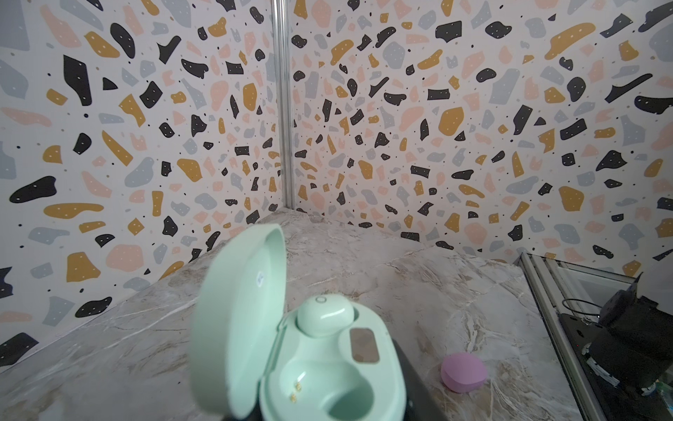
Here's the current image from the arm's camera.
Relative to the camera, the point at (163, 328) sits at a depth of 0.38 m.
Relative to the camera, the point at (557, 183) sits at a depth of 0.55 m.
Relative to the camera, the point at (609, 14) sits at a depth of 0.44 m.
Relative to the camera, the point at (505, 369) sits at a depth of 0.35 m.
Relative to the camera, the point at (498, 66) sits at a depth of 0.53 m.
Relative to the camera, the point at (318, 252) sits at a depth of 0.59 m.
